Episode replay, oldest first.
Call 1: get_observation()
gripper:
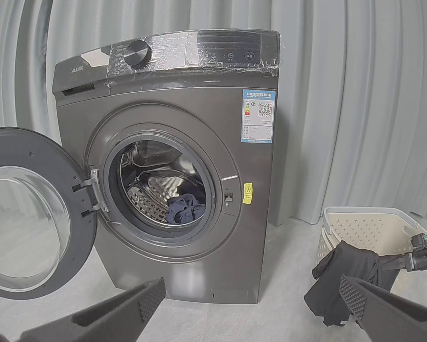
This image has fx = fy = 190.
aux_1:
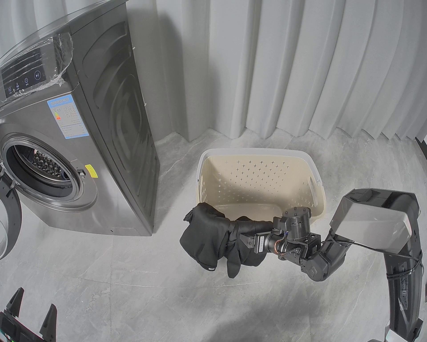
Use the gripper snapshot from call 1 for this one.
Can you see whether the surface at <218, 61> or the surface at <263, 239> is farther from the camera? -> surface at <263, 239>
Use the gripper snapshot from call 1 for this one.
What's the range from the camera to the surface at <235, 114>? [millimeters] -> 378
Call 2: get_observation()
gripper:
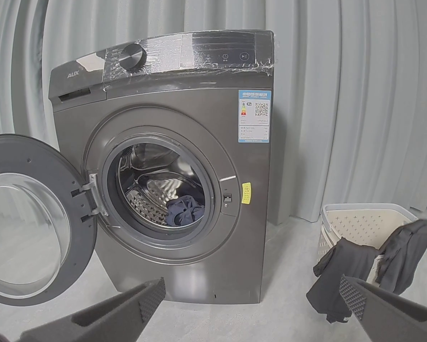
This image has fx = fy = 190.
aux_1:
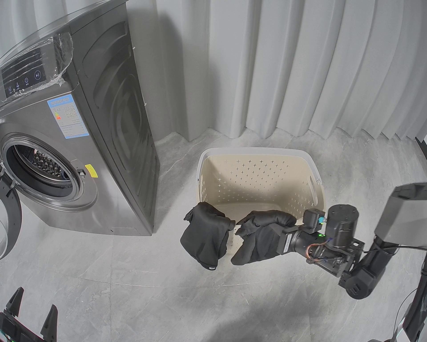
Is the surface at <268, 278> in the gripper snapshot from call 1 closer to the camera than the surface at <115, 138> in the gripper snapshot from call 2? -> No
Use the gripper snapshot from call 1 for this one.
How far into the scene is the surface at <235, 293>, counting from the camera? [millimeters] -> 565
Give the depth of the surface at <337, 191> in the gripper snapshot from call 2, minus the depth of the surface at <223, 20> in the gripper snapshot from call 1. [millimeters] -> 188
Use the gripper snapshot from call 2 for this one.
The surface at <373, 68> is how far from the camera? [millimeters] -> 729
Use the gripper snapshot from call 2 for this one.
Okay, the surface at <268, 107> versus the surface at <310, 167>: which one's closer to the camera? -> surface at <268, 107>
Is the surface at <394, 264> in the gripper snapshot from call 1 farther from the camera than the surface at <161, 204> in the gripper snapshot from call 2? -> No
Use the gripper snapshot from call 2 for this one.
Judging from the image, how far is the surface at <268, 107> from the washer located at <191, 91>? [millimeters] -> 161
